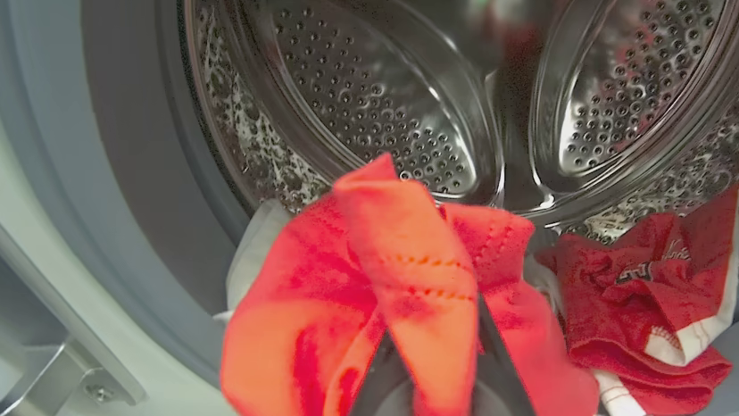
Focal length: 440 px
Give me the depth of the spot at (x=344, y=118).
about 496 millimeters
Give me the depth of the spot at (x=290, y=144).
about 485 millimeters
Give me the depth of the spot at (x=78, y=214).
about 155 millimeters
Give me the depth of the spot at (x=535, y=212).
about 504 millimeters
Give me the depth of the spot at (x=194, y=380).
about 192 millimeters
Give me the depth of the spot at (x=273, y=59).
about 475 millimeters
